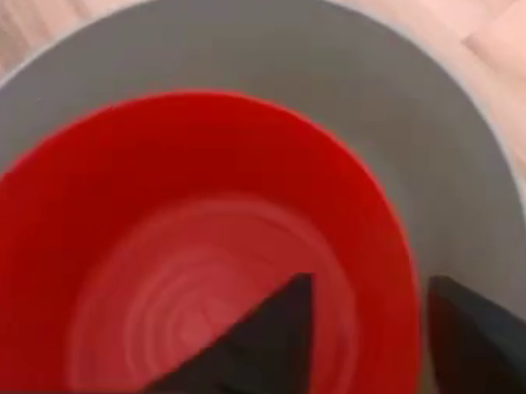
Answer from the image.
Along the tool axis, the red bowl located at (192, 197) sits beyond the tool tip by 5.2 centimeters.
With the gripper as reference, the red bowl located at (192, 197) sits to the left.
